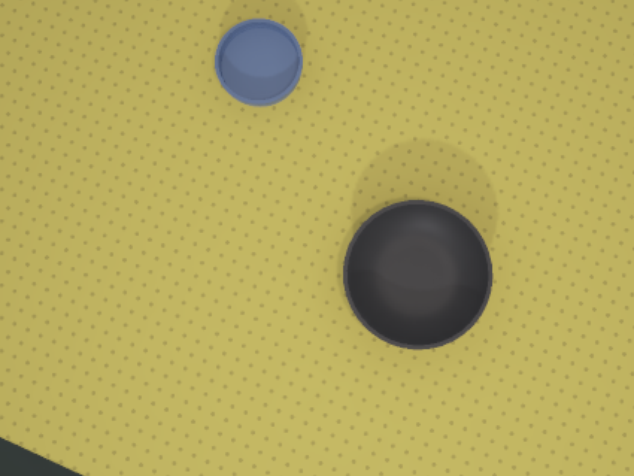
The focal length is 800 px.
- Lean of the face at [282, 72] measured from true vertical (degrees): 90°
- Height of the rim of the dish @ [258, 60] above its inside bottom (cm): 1 centimeter
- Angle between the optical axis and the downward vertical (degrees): 6°
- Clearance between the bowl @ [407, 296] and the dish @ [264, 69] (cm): 11 centimeters
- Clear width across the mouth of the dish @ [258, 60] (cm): 6 centimeters
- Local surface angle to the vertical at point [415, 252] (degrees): 90°
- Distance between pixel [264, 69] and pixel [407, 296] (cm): 20 centimeters
